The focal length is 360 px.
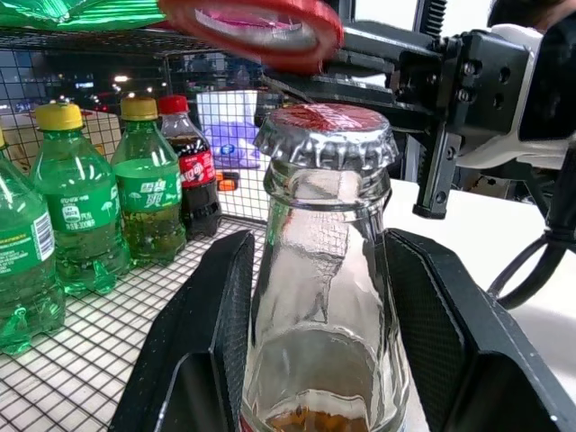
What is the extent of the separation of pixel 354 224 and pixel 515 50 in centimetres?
10.1

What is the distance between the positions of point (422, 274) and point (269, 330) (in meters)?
0.046

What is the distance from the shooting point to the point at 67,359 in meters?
0.245

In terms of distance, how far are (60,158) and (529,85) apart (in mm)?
295

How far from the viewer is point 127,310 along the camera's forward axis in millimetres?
294

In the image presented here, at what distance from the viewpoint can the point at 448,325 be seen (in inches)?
2.50

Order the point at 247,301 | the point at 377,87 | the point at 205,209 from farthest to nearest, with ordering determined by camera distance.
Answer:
the point at 205,209, the point at 377,87, the point at 247,301

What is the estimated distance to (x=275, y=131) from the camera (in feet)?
0.287

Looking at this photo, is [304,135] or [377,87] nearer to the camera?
[304,135]

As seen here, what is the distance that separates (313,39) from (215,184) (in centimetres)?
32.4

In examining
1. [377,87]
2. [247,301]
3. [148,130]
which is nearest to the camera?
[247,301]

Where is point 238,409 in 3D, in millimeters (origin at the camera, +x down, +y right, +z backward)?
(44, -12, -82)

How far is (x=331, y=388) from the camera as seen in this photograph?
0.317 feet

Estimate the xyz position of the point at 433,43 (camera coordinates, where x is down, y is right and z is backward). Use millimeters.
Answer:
(-69, 57, -138)

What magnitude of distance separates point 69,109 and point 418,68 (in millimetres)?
247

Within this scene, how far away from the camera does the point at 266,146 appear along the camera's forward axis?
0.089 m

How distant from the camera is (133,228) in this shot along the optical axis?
1.086ft

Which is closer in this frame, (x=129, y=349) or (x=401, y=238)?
(x=401, y=238)

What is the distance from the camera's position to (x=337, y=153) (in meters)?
0.082

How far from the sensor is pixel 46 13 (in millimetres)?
140

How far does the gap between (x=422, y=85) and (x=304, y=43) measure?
0.068 meters

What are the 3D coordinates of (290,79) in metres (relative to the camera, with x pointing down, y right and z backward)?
(-0.046, 0.001, -0.117)
